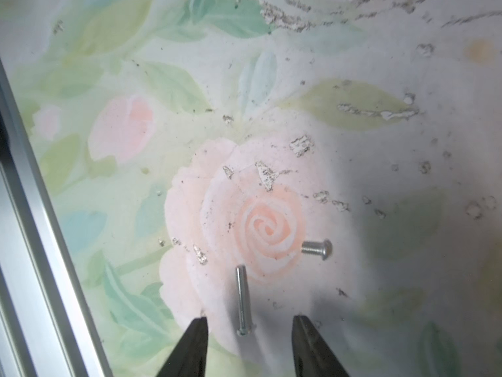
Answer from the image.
1. For alignment with the screw @ (321, 248), how should the TCP move sideways and vertically in the tool frame (centimetres)?
That's 4 cm right and 1 cm up.
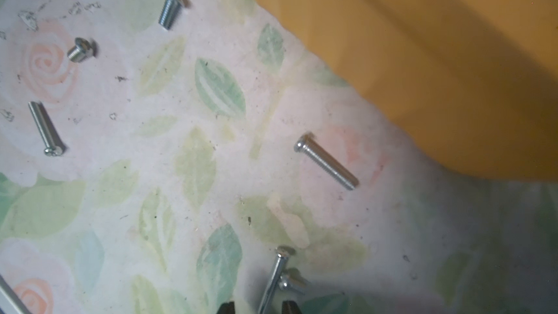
2. For alignment with the small silvery screw @ (81, 52), how should the TCP move sideways and vertically in the tool frame (centimetres)?
That's 10 cm left and 10 cm up.
